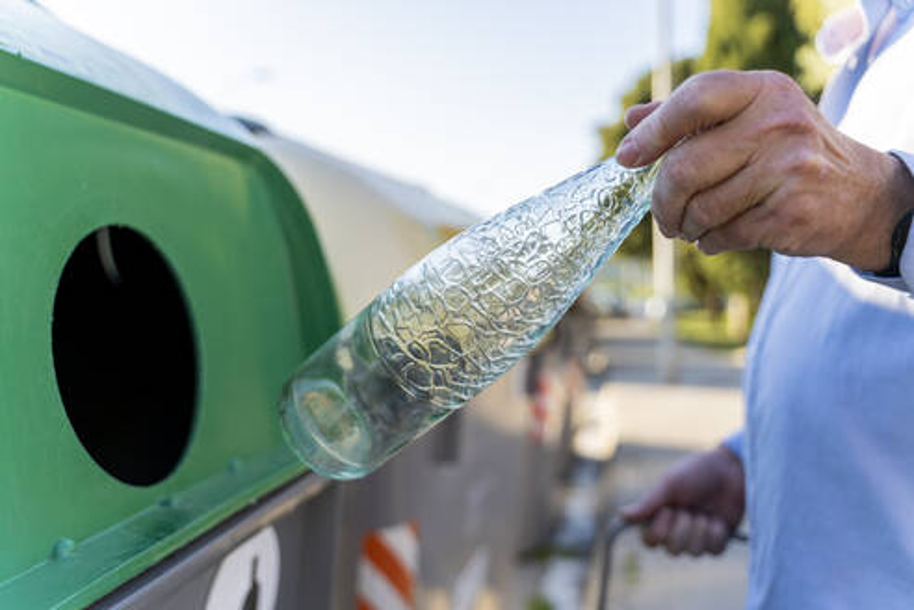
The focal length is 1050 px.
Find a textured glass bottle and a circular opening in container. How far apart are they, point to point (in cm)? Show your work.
Textured glass bottle: at (456, 320), depth: about 55.1 cm
Circular opening in container: at (125, 356), depth: about 72.9 cm
Gap across the image: about 23.0 cm
Depth gap = 72.9 - 55.1 = 17.8 cm
Distance = sqrt(gap across the image^2 + depth gap^2) = sqrt(23.0^2 + 17.8^2) = 29.1 cm
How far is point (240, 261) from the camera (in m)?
0.692
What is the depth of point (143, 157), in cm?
60.1
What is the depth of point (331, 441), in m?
0.574
